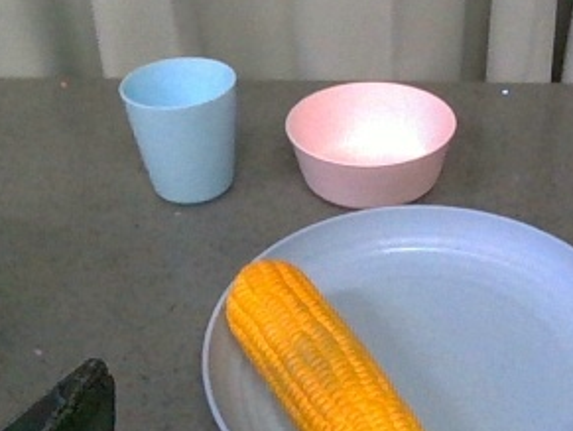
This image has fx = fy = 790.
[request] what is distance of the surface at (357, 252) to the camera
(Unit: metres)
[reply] Around 0.479 metres.
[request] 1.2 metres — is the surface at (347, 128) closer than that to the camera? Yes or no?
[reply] Yes.
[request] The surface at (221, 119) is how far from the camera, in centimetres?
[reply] Around 52.6 centimetres.
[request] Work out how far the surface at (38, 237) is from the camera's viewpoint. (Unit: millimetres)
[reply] Around 542 millimetres.
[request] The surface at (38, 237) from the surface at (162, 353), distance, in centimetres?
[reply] Around 15.3 centimetres.
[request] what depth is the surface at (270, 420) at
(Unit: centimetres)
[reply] Around 37.9 centimetres.
